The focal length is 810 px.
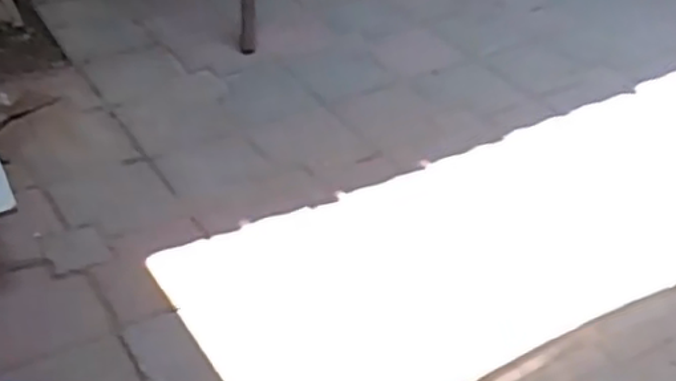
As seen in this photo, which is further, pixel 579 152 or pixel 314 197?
pixel 579 152

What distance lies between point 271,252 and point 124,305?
29.8 cm

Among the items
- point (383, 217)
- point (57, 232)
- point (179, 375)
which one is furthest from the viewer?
point (383, 217)

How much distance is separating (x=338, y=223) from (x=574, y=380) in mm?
513

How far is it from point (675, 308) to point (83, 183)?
40.92 inches

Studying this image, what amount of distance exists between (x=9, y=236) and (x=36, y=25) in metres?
0.845

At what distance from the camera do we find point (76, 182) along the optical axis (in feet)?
4.826

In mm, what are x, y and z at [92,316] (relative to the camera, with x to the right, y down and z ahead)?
(-384, 197, 1237)

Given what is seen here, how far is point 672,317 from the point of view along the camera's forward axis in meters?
1.307

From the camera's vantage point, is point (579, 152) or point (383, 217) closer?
point (383, 217)

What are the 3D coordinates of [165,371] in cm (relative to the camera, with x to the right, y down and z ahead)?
(-24.3, 25.5, 111.9)

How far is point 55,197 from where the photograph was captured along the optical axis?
146.0 centimetres

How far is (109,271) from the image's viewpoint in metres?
1.288

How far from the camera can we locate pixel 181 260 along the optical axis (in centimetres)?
135.2

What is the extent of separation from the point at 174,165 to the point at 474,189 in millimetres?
605

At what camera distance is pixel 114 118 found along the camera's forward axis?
1.648 metres

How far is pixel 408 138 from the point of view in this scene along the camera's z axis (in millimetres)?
1679

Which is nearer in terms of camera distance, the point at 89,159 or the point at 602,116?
the point at 89,159

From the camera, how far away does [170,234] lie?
1.364 metres

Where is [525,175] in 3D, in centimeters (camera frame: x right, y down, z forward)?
(38.7, -3.0, 170.4)

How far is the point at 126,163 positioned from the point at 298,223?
35.7 cm

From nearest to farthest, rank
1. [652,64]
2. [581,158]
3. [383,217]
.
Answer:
[383,217] → [581,158] → [652,64]

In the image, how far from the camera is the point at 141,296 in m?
1.257
